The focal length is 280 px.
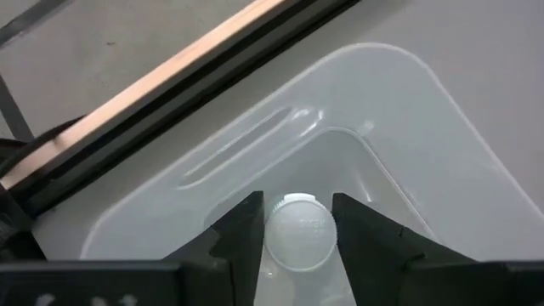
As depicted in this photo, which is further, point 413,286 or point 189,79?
point 189,79

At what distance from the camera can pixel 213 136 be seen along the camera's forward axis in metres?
0.177

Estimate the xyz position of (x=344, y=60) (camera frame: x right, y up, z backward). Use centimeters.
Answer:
(4.5, 6.0, -17.4)

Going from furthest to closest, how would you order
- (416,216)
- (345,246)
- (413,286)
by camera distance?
(416,216) → (345,246) → (413,286)

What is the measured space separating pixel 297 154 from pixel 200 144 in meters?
0.063

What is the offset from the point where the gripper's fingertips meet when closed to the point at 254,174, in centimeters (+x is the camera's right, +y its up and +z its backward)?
(-2.3, 0.7, -6.4)

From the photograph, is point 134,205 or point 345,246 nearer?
point 345,246

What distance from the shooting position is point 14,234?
6.46 inches

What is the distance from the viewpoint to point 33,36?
882 millimetres

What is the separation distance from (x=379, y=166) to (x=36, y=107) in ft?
3.450

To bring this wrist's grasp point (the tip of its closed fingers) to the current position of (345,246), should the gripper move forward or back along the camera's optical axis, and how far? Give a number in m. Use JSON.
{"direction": "back", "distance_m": 0.019}

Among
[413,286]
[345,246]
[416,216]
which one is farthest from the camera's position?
[416,216]

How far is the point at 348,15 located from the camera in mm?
177

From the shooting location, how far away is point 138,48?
823mm

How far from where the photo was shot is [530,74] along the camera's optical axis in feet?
0.539

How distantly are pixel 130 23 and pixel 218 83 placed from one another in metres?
0.864

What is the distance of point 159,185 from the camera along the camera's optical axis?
17.8 cm

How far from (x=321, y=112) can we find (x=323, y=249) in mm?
98

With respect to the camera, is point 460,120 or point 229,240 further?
point 460,120

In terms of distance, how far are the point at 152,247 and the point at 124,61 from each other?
0.822m

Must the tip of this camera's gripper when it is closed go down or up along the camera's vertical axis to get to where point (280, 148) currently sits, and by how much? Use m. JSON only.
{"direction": "up", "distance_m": 0.024}

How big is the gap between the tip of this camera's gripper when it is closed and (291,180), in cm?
6.1

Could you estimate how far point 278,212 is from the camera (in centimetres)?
9.8

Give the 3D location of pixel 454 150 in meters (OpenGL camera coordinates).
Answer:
(0.108, 0.003, -0.164)

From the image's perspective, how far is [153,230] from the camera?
17.5 cm

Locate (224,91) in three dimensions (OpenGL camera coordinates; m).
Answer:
(-0.032, 0.042, -0.179)

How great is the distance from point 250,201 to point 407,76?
134mm
